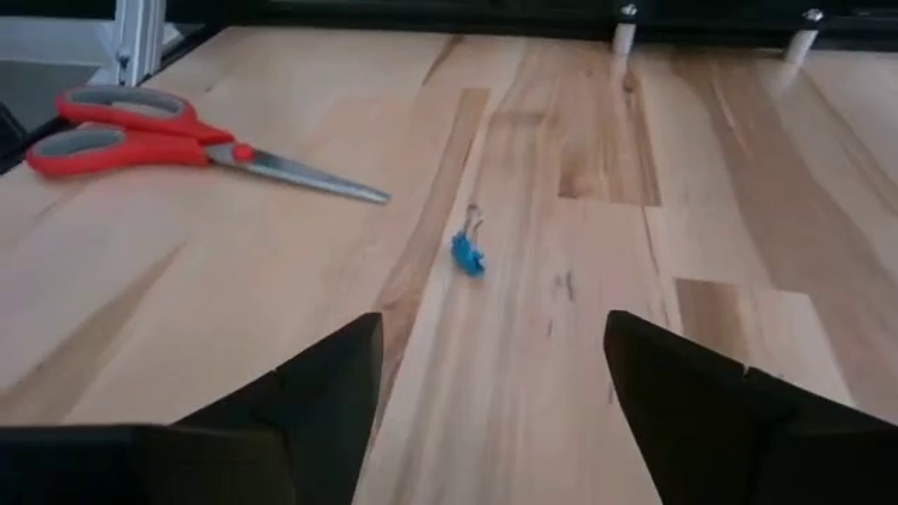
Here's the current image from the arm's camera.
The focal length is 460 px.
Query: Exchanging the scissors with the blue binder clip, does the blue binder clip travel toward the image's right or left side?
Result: left
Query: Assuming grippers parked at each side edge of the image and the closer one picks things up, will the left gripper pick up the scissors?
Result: yes
